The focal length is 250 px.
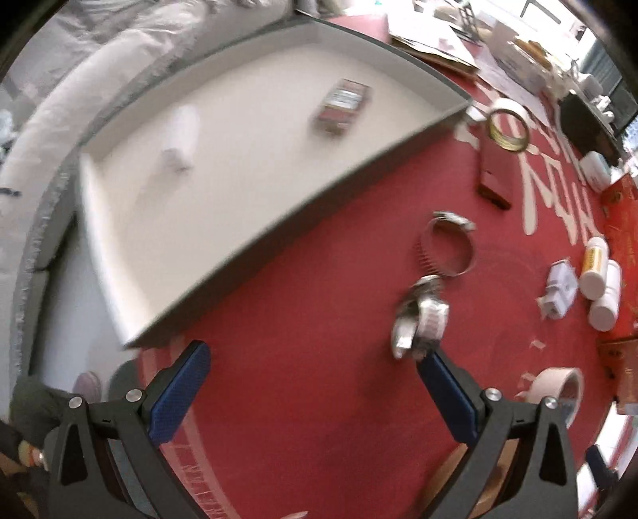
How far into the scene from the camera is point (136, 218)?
0.130m

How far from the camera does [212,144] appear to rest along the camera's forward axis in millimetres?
142

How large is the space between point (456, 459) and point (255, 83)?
0.312 metres

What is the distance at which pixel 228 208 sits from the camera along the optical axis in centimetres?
12.9

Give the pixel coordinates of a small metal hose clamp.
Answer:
[421,315]

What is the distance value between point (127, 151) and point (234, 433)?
22.7 centimetres

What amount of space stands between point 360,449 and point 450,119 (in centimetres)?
21.1

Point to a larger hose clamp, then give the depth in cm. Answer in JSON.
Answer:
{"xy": [447, 250], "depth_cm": 12.6}

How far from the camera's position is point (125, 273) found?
0.399ft

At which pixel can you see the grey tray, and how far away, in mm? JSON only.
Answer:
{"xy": [279, 224], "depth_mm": 93}

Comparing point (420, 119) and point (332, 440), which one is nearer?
point (332, 440)

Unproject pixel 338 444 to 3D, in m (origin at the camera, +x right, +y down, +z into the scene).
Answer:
(0.013, 0.086, 0.101)

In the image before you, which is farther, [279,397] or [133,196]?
[133,196]

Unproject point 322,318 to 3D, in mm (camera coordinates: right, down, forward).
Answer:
(5, 22, 117)

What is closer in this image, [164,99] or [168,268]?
[168,268]

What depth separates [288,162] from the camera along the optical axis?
13.6 cm

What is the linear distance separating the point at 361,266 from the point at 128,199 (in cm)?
16.4

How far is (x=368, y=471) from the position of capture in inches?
3.79

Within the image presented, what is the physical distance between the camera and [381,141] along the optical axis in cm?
14.1

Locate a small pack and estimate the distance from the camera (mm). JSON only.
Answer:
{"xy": [343, 106], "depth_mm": 136}

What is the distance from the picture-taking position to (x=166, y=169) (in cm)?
13.7
